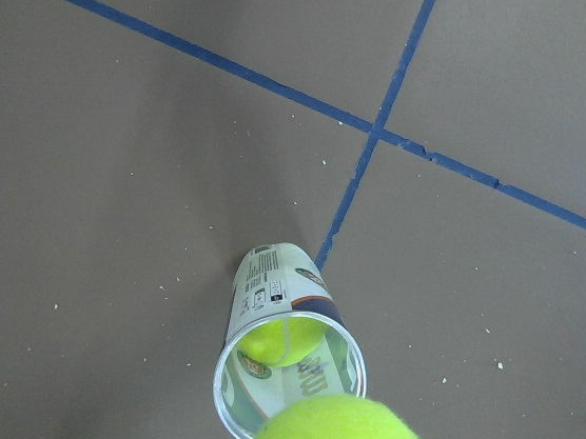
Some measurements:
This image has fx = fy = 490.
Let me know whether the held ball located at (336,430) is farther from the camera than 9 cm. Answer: Yes
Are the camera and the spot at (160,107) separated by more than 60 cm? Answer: No
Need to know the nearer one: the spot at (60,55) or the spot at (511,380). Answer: The spot at (60,55)
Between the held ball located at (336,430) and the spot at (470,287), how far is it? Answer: 35.7 cm
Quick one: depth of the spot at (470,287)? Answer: 46.1 cm
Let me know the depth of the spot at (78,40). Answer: 40.6 cm
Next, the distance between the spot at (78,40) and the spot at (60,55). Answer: 1.9 cm
